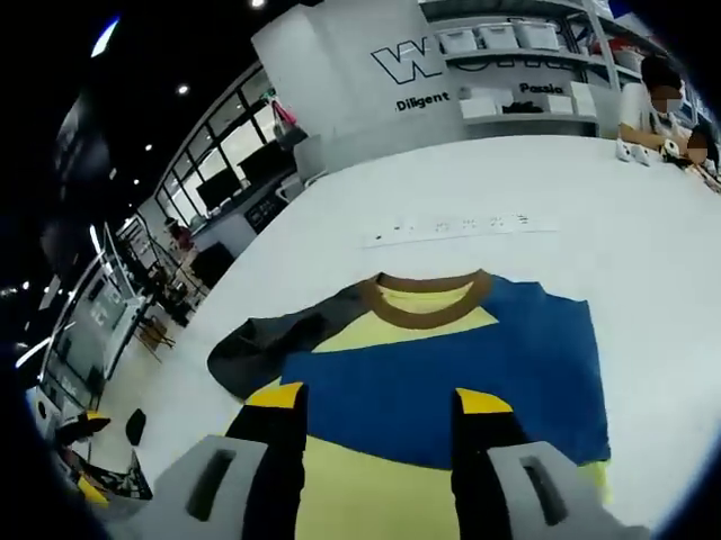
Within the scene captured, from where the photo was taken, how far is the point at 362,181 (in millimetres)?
685

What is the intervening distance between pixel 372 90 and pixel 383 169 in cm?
194.1

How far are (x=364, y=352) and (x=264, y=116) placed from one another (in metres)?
3.84

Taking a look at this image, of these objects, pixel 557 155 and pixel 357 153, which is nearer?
pixel 557 155

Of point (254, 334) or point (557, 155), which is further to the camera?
point (557, 155)

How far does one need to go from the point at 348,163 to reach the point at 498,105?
1.67m

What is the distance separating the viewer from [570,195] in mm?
287

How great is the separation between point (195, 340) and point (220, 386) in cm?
20.2

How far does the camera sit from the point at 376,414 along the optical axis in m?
0.17

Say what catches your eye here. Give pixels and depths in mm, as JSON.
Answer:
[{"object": "garment", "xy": [473, 348], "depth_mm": 187}, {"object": "white strip", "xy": [462, 228], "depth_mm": 324}]

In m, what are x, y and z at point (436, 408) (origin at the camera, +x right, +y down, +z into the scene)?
(0.048, 0.099, 0.161)

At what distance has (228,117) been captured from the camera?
8.588ft

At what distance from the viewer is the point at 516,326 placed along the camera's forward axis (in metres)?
0.18

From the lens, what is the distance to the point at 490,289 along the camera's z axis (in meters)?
0.22

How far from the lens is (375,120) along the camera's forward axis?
2055mm

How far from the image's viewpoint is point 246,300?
0.41 meters

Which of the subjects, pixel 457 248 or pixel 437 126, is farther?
pixel 437 126

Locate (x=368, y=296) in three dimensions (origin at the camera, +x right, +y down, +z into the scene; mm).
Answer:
(-7, 17, 280)
